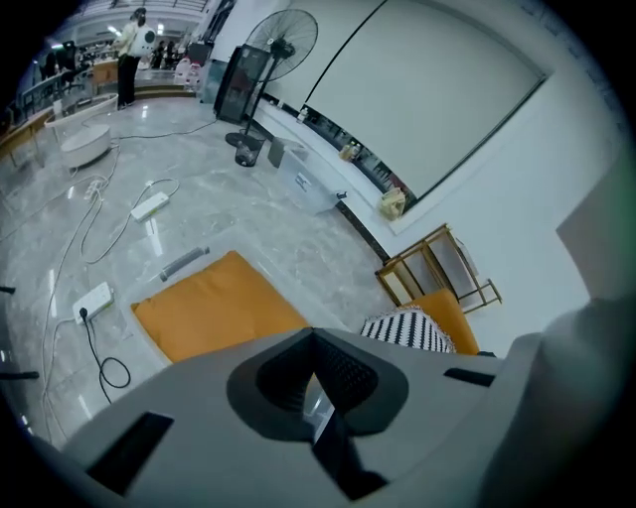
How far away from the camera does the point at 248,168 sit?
1.174m

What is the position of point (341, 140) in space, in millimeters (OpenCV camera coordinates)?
(293, -1320, 1498)

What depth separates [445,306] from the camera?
0.621m

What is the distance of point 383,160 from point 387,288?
1.194 m

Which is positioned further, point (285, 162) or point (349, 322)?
point (285, 162)

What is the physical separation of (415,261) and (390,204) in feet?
1.907

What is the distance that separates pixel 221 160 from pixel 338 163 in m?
1.096

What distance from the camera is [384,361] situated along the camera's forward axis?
0.188ft

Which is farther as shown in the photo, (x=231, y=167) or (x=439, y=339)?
(x=231, y=167)

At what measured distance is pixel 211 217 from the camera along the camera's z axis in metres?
0.753

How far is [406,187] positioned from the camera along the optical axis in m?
1.226

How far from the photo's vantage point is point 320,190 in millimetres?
1126

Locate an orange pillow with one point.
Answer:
[215, 313]

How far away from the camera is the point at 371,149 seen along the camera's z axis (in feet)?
4.136

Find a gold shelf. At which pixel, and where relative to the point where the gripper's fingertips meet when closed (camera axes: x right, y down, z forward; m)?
(437,273), offset (0.895, 0.091, 0.832)

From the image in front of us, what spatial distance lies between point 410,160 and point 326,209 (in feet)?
2.993

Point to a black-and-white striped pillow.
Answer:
(412,327)

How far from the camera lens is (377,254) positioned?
146.8 cm

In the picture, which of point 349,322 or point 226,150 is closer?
point 349,322

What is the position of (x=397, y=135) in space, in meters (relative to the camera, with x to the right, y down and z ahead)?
(0.734, -1.080, 1.066)

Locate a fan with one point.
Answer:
(283,45)
